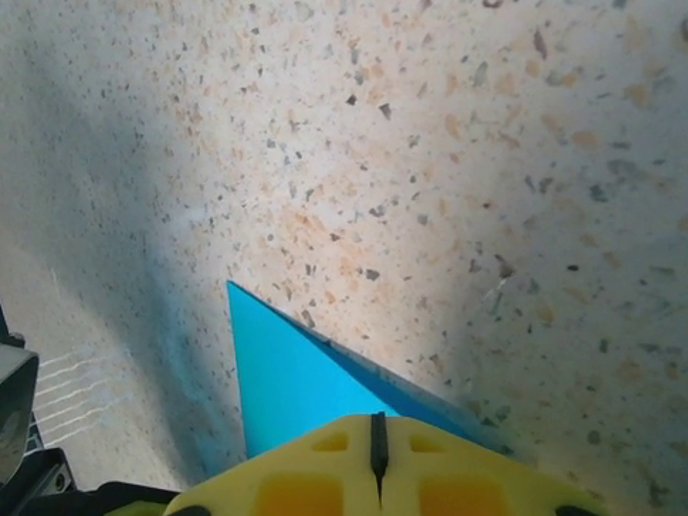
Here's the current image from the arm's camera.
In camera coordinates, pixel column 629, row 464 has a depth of 7.3 cm.
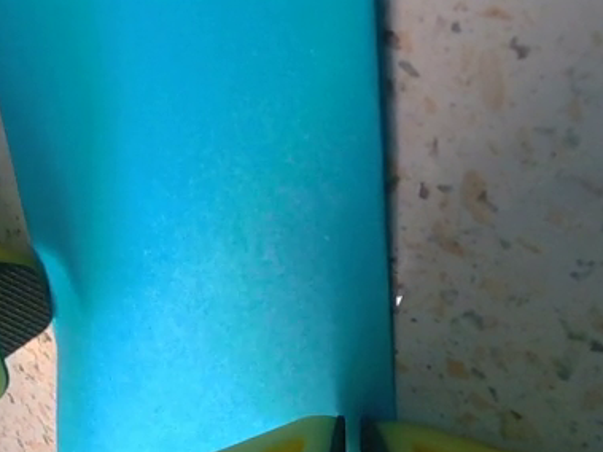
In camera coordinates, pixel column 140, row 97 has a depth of 10.0 cm.
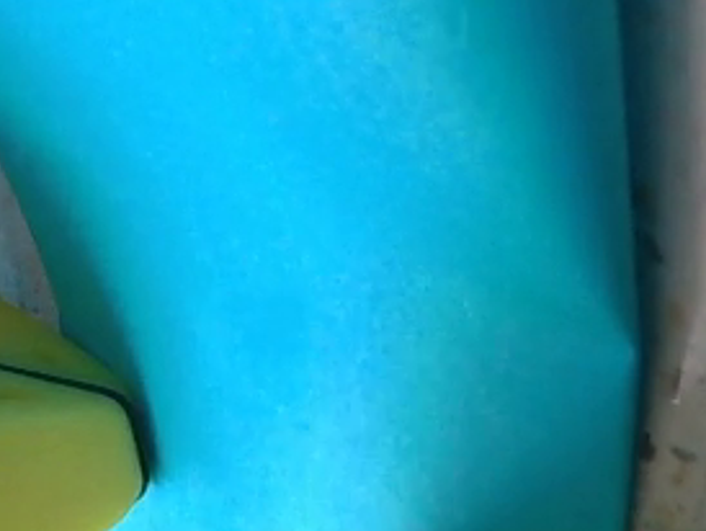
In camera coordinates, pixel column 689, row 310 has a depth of 6.1 cm.
